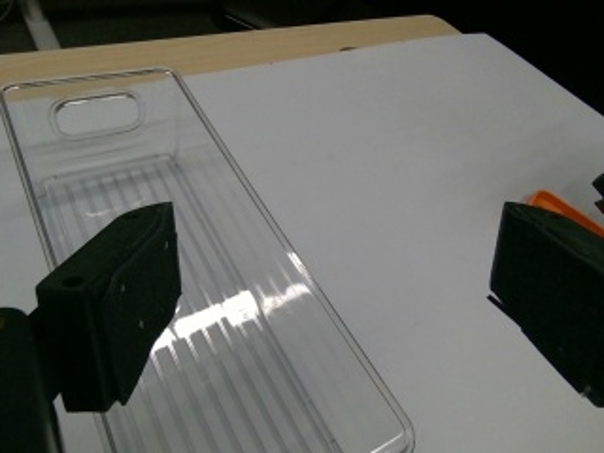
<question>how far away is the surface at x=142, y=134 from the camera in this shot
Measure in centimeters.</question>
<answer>31.8 centimeters, roughly.</answer>
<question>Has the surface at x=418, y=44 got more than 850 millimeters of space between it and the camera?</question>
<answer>No.</answer>
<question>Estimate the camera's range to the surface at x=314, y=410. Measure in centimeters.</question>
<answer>22.4 centimeters from the camera.</answer>
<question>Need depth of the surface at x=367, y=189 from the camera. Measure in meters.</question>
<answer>That's 0.343 meters.</answer>
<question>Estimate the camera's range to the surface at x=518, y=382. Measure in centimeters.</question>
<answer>Its depth is about 26.3 centimeters.</answer>
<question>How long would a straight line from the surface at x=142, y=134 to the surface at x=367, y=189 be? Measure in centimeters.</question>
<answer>18.4 centimeters or so.</answer>
